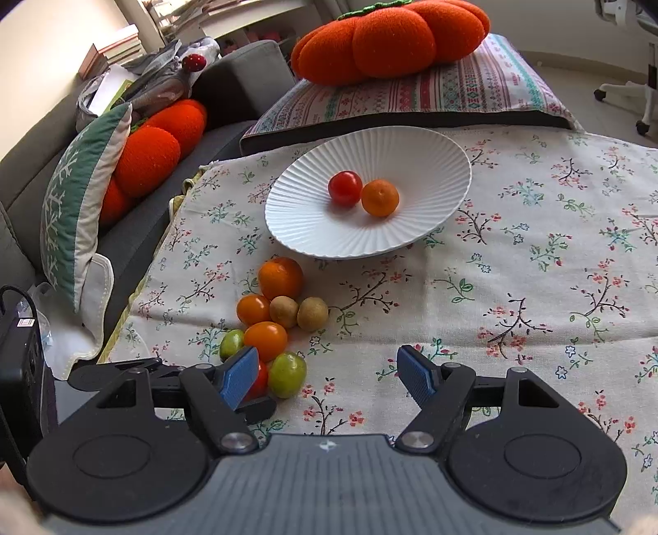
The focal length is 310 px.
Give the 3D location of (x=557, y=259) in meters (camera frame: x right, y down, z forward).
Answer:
(0.195, -0.017, 0.205)

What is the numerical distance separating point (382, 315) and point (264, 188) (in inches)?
11.21

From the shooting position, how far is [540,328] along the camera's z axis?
17.8cm

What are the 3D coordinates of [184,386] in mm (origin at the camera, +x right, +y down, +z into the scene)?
(-41, 31, 78)

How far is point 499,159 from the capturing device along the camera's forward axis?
304 millimetres

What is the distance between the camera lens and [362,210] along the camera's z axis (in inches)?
12.49

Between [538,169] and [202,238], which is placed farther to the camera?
[202,238]

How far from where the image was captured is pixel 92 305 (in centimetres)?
39.2

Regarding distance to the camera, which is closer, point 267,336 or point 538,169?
point 267,336

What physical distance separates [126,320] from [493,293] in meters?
0.445

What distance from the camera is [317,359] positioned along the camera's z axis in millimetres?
237

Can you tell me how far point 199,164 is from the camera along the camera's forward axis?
0.535 m

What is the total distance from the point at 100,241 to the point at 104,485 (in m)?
0.629

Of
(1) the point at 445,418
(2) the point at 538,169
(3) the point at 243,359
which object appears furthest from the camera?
(2) the point at 538,169

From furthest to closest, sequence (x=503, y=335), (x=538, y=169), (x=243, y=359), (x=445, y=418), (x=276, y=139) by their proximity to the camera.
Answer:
(x=276, y=139) > (x=538, y=169) > (x=503, y=335) > (x=243, y=359) > (x=445, y=418)

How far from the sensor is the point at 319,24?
1450 millimetres

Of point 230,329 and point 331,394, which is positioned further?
point 230,329

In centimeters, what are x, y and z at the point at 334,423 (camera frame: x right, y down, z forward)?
(0.6, 10.1, 19.8)

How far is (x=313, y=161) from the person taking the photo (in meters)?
0.358

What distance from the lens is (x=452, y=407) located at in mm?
68

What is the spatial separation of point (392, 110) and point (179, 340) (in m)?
0.406

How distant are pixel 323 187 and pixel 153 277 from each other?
27.3 cm

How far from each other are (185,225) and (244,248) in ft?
0.494
